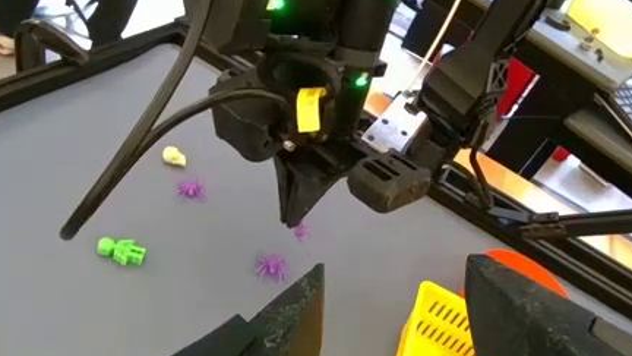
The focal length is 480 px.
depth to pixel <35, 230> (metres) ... 0.373
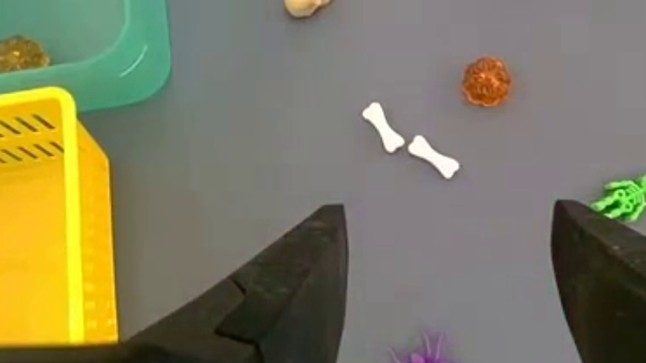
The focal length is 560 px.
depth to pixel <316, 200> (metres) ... 0.269
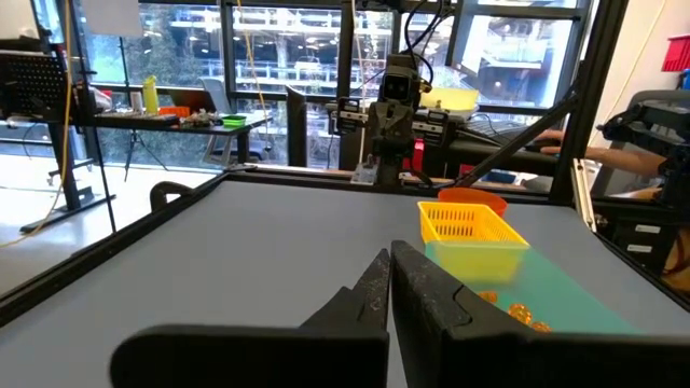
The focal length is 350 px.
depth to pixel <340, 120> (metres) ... 0.592
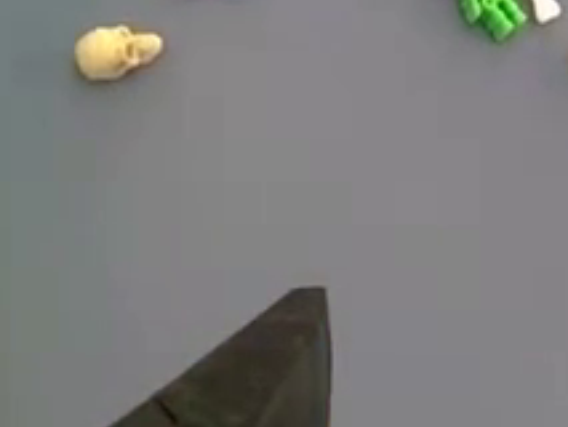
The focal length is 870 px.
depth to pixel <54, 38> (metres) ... 0.275
